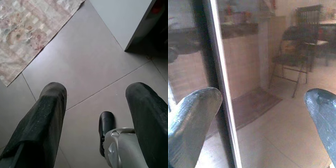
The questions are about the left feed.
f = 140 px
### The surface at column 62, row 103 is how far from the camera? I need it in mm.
About 85 millimeters.

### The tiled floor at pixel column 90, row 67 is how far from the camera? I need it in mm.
About 686 millimeters.

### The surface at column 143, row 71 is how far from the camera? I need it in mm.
About 656 millimeters.

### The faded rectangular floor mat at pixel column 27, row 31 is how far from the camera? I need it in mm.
About 738 millimeters.

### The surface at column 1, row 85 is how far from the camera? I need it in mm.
About 724 millimeters.

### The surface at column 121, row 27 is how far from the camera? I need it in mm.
About 557 millimeters.

